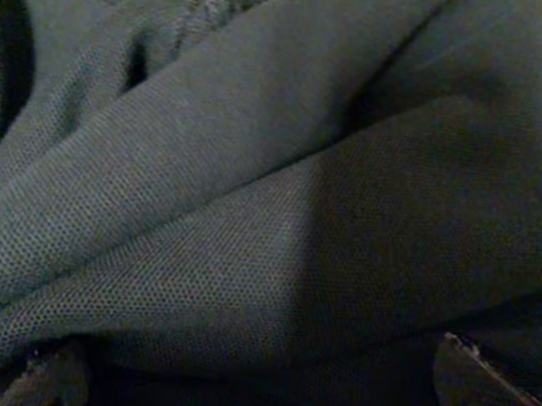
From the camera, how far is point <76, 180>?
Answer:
8.4 centimeters or so.
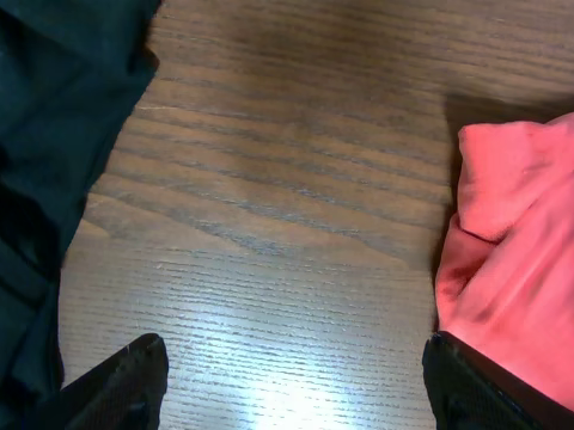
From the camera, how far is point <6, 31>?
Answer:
18.5 centimeters or so.
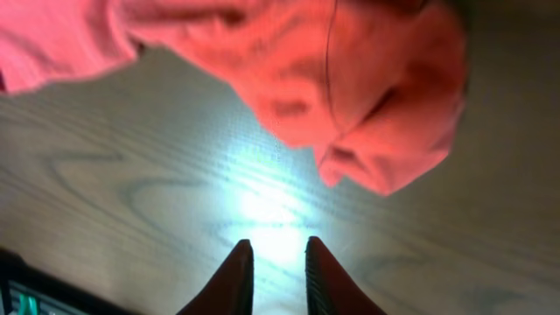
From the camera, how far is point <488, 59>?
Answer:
17.6 centimeters or so.
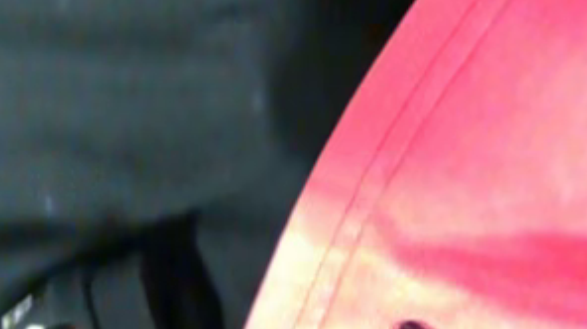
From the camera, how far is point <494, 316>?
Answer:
16.9 centimeters or so.
